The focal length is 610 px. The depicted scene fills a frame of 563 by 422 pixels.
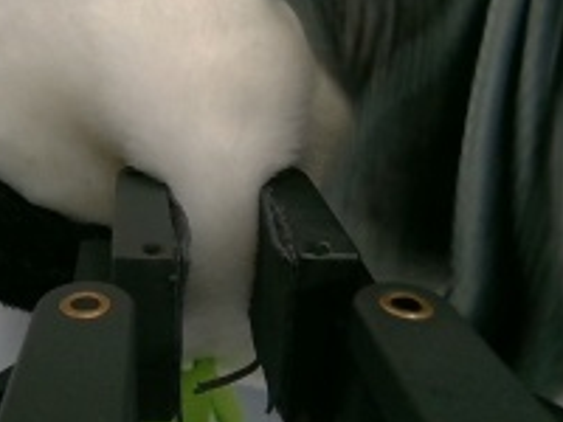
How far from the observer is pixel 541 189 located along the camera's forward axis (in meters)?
0.113

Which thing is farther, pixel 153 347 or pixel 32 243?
pixel 32 243

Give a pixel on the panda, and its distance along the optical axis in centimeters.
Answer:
[122, 21], 9.9 centimeters

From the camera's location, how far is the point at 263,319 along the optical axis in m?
0.093

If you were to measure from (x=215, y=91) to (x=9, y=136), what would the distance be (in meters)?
0.036

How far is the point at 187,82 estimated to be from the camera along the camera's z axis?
8.7 centimetres

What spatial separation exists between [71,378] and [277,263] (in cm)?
3.5

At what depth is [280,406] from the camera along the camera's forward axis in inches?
3.42

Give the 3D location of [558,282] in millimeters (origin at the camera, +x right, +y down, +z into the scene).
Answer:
(46, 12, 117)

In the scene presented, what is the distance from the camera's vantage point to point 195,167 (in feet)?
0.301

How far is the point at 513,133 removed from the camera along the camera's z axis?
11.2cm

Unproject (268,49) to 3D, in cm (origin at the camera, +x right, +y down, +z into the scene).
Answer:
(-0.2, -2.4, 9.1)

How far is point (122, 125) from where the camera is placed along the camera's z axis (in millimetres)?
89

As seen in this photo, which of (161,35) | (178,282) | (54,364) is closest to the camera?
(54,364)

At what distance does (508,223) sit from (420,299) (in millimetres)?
47

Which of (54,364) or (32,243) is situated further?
(32,243)

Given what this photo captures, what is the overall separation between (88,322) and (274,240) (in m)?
0.030

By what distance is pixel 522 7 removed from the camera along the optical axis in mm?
107
